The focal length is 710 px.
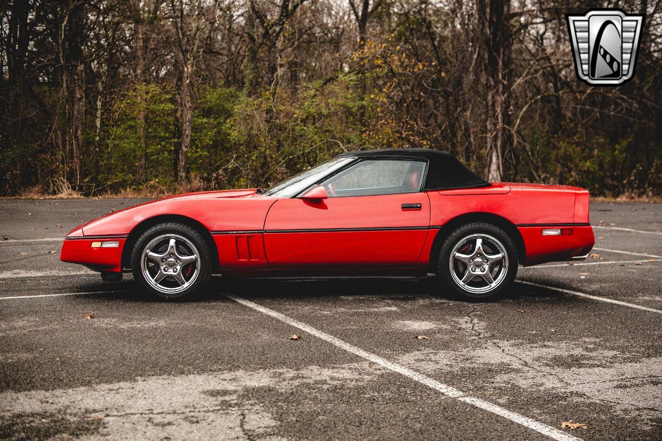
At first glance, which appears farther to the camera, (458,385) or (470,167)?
(470,167)

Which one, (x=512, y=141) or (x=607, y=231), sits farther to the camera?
(x=512, y=141)

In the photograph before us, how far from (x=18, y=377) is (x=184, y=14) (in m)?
18.8

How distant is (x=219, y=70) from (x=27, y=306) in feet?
60.7

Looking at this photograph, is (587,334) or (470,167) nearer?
(587,334)

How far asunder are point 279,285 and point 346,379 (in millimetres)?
3256

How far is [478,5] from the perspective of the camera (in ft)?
68.3

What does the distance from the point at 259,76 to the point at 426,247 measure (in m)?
17.1

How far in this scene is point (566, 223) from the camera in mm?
6805

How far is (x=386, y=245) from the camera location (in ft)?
21.5

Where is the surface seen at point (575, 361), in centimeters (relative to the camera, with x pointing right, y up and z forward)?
(165, -95, 476)

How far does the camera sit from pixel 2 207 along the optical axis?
15852mm

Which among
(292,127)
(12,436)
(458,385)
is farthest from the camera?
(292,127)

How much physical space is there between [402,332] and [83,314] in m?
2.67

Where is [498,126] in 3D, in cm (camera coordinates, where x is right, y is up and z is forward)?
(493, 275, 2078)

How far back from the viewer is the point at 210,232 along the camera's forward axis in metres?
6.43

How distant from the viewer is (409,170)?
685cm

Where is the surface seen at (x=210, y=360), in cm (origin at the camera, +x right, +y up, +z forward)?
(-79, -92, 464)

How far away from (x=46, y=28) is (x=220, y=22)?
203 inches

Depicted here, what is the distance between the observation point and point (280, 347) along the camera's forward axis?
16.3ft

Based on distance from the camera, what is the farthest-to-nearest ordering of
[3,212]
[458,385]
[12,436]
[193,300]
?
[3,212] → [193,300] → [458,385] → [12,436]

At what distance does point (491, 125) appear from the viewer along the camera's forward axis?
2092 cm

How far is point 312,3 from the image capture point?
23.4 m
